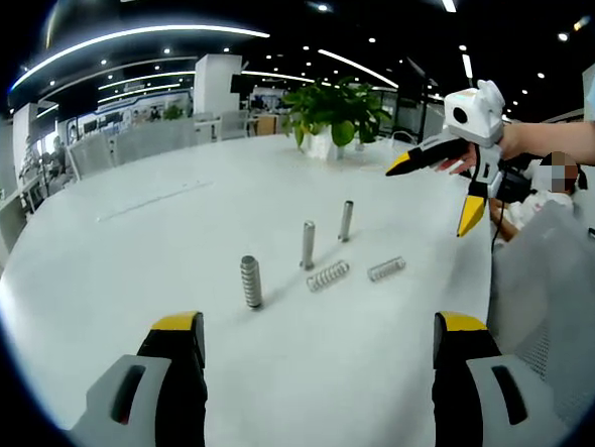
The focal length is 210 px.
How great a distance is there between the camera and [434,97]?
4.144 m

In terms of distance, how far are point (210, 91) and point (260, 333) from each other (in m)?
5.653

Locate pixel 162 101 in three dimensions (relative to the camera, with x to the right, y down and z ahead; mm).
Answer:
(-3696, -3232, 4193)

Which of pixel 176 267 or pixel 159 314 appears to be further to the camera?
pixel 176 267

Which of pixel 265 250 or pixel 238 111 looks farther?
pixel 238 111

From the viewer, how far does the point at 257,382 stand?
0.416 ft

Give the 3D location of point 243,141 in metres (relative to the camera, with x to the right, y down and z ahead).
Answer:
(-0.283, -0.419, 1.023)

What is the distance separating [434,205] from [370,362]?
42.3 cm

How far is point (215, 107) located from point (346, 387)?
571.9 cm

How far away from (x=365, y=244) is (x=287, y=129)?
63.0 centimetres

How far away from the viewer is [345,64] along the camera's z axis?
177.43 inches

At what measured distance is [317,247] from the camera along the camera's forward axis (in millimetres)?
280

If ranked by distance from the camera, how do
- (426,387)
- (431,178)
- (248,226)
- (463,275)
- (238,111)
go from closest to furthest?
(426,387) → (463,275) → (248,226) → (431,178) → (238,111)

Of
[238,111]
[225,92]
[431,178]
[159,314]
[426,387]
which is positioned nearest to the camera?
[426,387]

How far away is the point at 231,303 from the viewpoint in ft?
0.640

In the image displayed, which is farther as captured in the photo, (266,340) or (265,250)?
(265,250)

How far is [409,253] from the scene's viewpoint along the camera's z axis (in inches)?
10.64

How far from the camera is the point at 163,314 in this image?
0.559ft

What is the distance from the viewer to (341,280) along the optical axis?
0.229 meters

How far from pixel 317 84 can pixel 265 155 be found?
32.1 centimetres

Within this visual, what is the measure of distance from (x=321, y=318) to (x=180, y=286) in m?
0.157

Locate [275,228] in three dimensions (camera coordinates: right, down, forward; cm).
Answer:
(-3.2, 0.7, 31.9)

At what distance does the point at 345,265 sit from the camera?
235 mm
